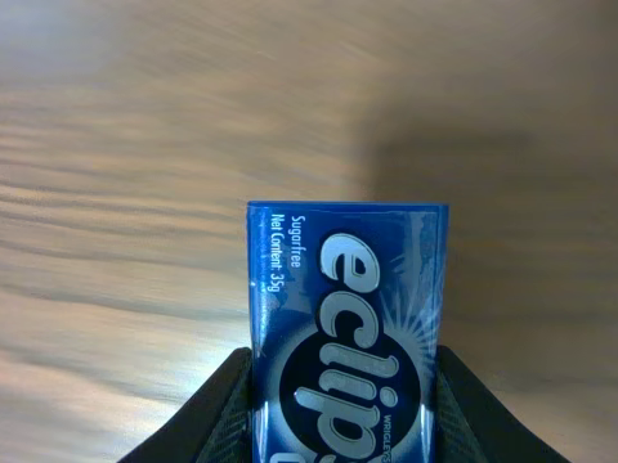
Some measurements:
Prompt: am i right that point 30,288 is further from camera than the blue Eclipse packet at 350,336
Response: yes

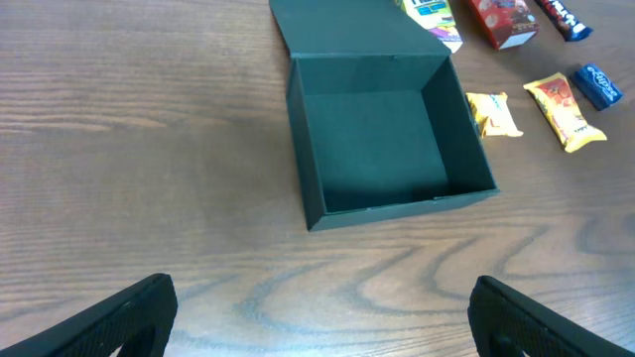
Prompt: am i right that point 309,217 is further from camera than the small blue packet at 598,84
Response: no

